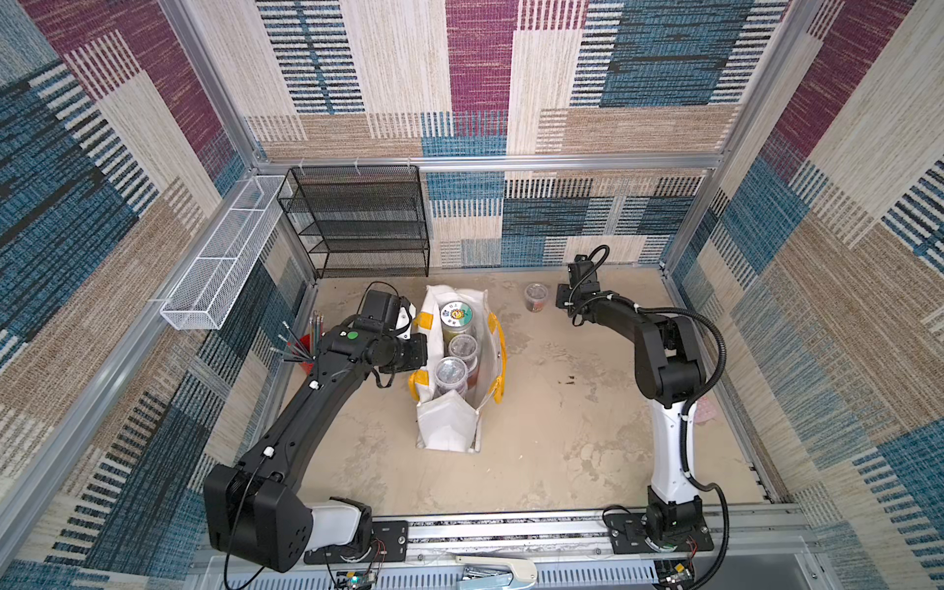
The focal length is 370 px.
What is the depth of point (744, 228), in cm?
91.8
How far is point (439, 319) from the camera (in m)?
0.880
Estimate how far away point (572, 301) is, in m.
0.865
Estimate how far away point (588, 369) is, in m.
1.002
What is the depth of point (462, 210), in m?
1.100
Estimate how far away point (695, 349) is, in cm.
61.6
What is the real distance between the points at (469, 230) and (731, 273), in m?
0.724
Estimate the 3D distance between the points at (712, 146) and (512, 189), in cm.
51.5
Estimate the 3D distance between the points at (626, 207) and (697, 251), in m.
0.253
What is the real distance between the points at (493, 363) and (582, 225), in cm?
50.4
